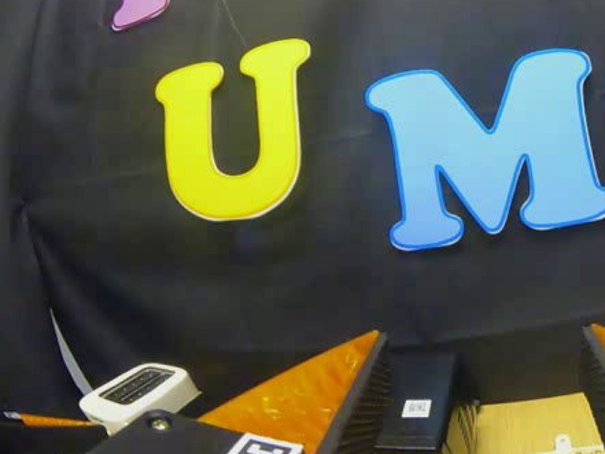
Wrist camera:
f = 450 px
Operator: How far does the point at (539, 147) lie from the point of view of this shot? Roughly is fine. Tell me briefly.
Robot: The z-distance from the camera to the point at (539, 147) is 52 cm.
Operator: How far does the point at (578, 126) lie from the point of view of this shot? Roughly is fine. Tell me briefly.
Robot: The z-distance from the camera to the point at (578, 126) is 49 cm.
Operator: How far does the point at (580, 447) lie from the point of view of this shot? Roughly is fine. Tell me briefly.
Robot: The z-distance from the camera to the point at (580, 447) is 44 cm.
